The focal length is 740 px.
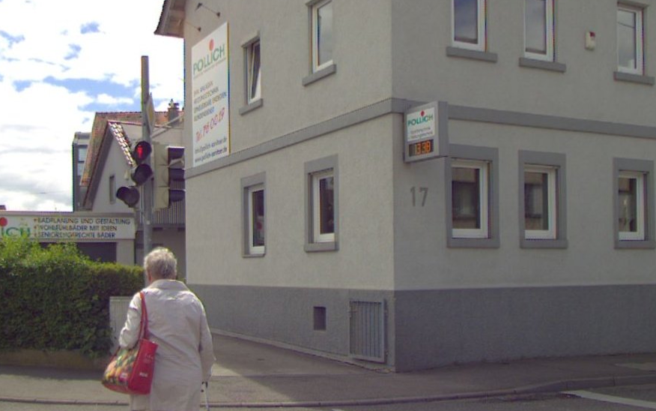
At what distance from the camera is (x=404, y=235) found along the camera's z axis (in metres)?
12.3

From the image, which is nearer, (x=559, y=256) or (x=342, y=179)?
(x=342, y=179)

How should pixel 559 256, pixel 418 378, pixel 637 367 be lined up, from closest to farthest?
pixel 418 378 → pixel 637 367 → pixel 559 256

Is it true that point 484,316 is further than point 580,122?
No

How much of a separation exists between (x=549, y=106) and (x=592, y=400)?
6.05 meters

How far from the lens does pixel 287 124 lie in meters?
14.9

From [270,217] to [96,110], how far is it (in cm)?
4123

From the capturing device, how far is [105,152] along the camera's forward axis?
2599cm

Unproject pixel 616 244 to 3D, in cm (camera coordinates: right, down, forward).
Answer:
(548, 74, 1504)

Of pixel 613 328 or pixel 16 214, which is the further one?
pixel 16 214

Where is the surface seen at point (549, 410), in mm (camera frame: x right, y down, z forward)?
(2574, 2336, 8967)

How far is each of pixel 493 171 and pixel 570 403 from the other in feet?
16.4

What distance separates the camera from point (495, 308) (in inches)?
519

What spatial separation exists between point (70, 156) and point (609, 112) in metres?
43.3

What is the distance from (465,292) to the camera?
12851mm

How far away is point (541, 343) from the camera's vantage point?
13739mm

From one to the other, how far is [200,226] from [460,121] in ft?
26.1

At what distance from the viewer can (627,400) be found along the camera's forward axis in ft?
32.4

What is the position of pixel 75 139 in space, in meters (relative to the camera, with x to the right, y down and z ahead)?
(-18.11, -4.56, 51.43)

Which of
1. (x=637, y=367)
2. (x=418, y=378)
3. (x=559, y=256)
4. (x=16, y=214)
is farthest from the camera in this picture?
(x=16, y=214)

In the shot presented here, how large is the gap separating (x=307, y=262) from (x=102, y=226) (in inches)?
441

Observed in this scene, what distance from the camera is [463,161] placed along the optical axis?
1332 centimetres

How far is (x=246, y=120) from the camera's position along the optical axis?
53.8 feet
